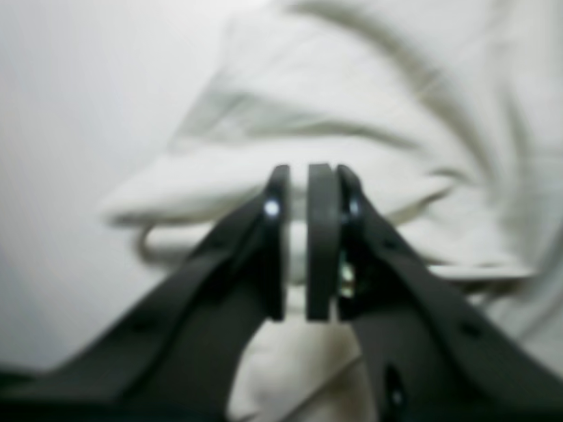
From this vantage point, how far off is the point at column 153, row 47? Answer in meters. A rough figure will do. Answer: 0.23 m
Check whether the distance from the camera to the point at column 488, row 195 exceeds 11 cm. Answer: yes
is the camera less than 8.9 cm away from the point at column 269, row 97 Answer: no
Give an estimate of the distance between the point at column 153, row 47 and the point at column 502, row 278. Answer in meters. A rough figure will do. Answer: 0.24 m
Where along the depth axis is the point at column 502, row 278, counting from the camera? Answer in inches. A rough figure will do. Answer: 7 in
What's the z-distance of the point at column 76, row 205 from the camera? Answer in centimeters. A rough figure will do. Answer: 25 cm
